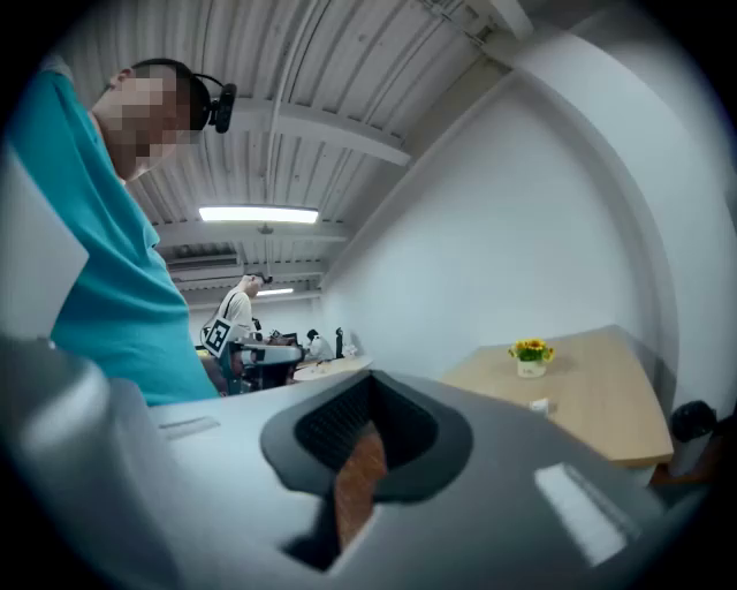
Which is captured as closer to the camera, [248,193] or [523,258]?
[523,258]

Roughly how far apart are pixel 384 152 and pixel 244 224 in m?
1.958

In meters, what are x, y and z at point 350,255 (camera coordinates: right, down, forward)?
(-0.349, -0.621, 3.070)

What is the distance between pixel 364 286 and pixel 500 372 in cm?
225.5

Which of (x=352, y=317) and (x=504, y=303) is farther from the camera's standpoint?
(x=352, y=317)

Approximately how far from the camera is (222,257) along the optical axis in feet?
8.152

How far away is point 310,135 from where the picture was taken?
3.484 ft

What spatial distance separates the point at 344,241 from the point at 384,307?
4.512 ft

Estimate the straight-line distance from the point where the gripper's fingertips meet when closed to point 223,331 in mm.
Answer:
294

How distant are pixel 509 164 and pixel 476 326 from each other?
4.239 feet

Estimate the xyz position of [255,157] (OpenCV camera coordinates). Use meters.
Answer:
(-1.162, -1.339, 1.303)

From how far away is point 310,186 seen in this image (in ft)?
6.261

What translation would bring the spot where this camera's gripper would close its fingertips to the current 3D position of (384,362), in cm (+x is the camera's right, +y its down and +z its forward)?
(22.2, 106.4, 242.7)

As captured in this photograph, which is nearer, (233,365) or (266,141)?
(233,365)

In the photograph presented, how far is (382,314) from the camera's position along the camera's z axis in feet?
7.983

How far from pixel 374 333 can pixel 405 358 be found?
712 mm

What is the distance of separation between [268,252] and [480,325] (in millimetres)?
3556

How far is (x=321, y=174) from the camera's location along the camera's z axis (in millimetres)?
1794

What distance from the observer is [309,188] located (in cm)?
194.0

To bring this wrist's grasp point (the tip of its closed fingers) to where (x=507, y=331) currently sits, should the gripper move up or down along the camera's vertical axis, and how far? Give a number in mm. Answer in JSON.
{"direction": "down", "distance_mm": 260}

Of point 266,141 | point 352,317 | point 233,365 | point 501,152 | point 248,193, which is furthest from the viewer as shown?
point 352,317

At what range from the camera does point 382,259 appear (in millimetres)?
2303

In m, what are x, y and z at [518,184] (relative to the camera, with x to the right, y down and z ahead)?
(1.029, -0.725, 0.866)

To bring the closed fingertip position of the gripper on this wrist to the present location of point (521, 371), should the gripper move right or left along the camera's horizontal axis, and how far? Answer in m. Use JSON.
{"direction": "right", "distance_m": 0.668}

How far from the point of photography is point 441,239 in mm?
1511

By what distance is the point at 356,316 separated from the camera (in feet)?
10.262

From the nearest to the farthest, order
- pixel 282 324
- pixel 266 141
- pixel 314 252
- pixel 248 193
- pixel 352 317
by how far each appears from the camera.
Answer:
pixel 266 141
pixel 248 193
pixel 352 317
pixel 314 252
pixel 282 324
